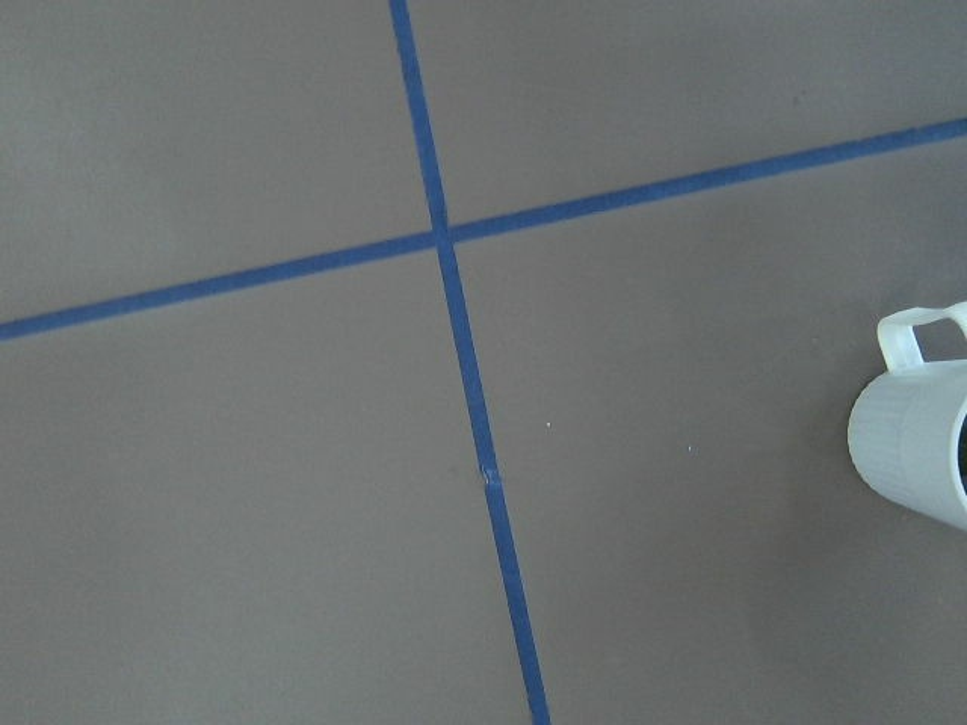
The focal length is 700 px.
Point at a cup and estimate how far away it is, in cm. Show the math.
Position in the image: (908, 438)
Edges: (907, 310), (907, 506)
Size in the image = 506 − 310 = 196 px
Actual size ≈ 9.9 cm
Distance = focal length × actual size ÷ size in the image = 700 × 9.9 ÷ 196 = 35.4 cm
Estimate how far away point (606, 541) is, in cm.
38.8
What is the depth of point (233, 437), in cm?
39.5
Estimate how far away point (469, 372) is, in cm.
39.2
